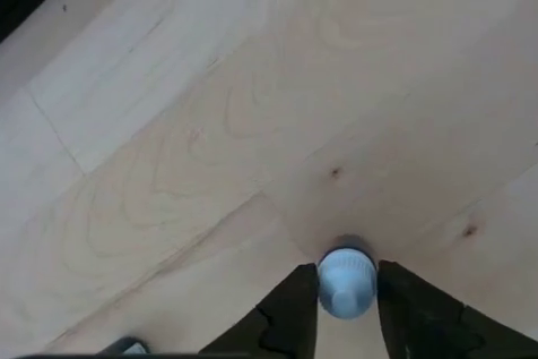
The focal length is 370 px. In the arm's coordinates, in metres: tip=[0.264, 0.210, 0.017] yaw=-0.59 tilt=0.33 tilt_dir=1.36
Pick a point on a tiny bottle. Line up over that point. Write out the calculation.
Tiny bottle: pixel (347, 279)
Going straight down, the gripper lands at: (344, 271)
Gap right in the image ≈ 0.001 m
Gap up in the image ≈ 0.001 m
Image right, in the arm's axes = (cos(yaw), sin(yaw)) = (cos(-0.59), sin(-0.59)) = (0.831, -0.556)
Image up, in the arm's axes = (-sin(yaw), cos(yaw)) = (0.556, 0.831)
Move = gap right × image right + gap up × image up = 0.001 × (0.831, -0.556) + 0.001 × (0.556, 0.831) = (0.001, 0.000) m
Target = tip + move = (0.264, 0.210) + (0.001, 0.000) = (0.265, 0.210) m
Length of the move = √(0.001² + 0.000²) = 0.001 m
Already lined up (within 0.02 m)? 0.001 < 0.02, so yes
